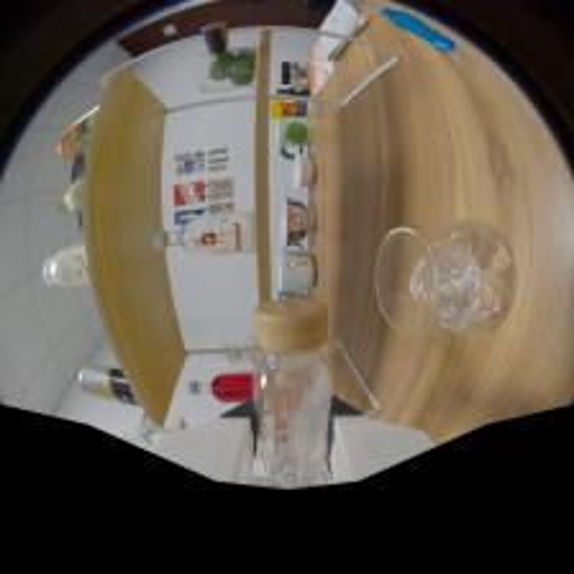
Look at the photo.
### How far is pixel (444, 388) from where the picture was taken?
6.1 in

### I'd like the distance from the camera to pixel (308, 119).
20.4 in

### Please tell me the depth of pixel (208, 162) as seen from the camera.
66.1 in

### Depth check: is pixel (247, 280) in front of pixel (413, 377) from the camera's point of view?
No

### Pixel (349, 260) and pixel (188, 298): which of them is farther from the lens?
Pixel (188, 298)

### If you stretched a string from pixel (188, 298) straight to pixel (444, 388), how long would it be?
87.8 in

